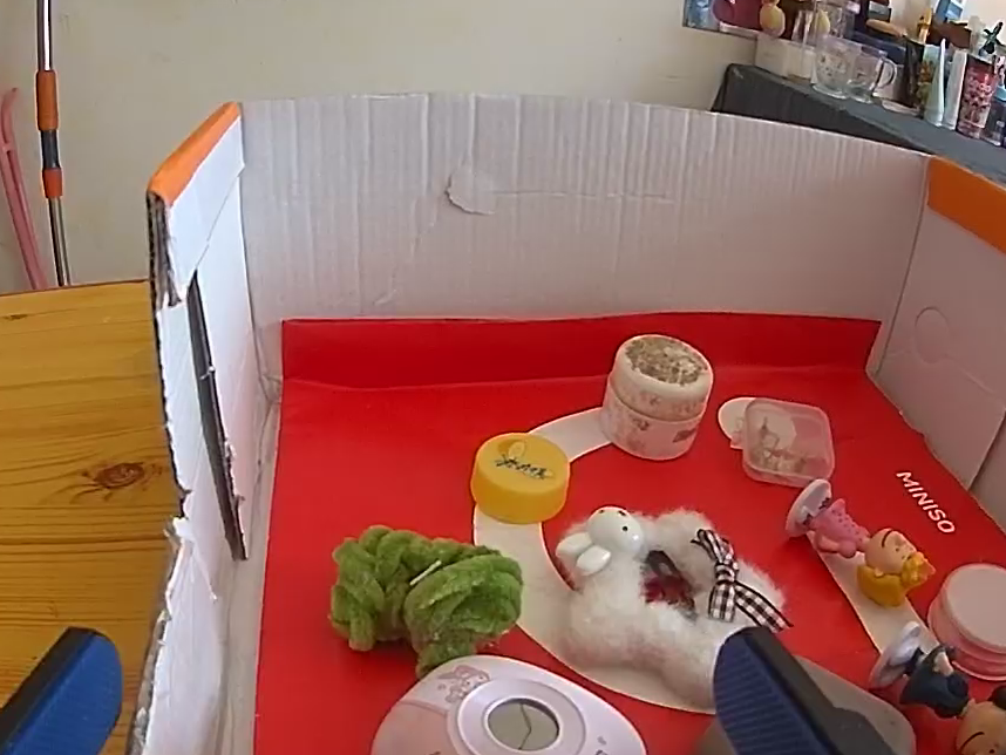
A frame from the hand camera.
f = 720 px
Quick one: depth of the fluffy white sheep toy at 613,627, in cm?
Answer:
16.4 cm
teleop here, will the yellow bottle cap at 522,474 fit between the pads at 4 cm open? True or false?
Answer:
True
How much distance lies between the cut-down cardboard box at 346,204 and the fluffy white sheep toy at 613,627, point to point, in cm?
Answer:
15.8 cm
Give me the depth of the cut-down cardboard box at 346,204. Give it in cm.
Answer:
23.3 cm
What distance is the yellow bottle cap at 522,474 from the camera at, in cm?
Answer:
21.0 cm
